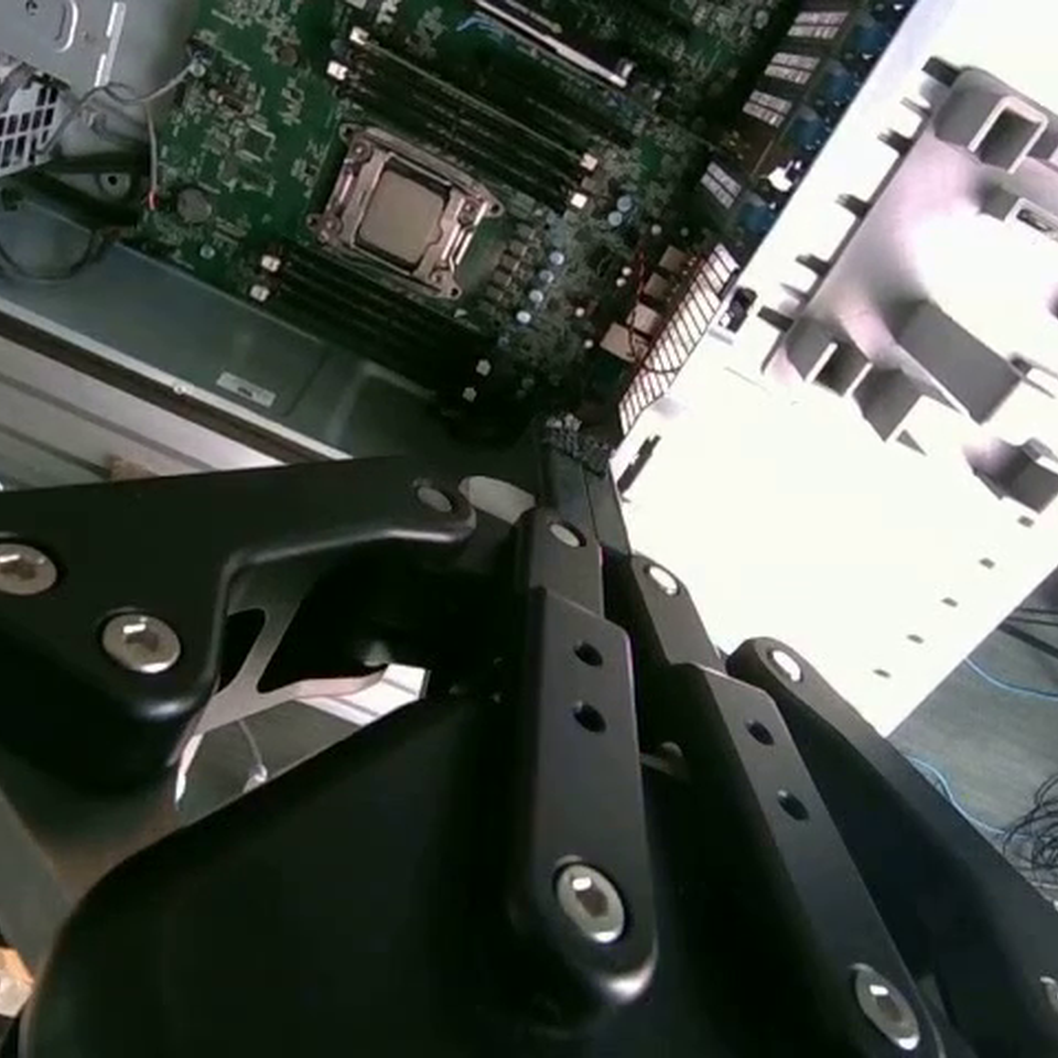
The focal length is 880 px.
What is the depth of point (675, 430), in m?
0.430
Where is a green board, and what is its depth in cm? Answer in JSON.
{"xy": [252, 142], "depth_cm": 50.1}
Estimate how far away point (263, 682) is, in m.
0.105
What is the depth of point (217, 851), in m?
0.062
